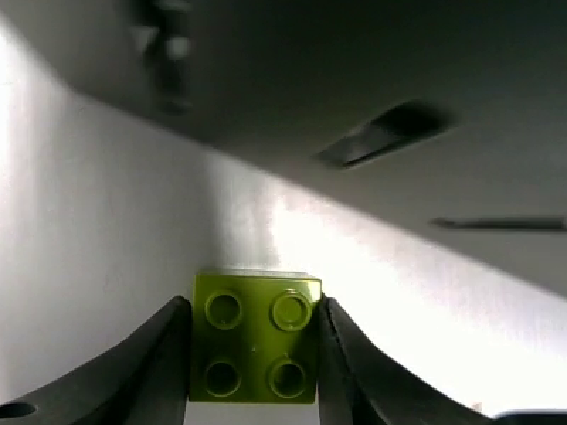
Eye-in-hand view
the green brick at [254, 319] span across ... 3.1 cm
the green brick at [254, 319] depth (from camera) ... 14.0 cm
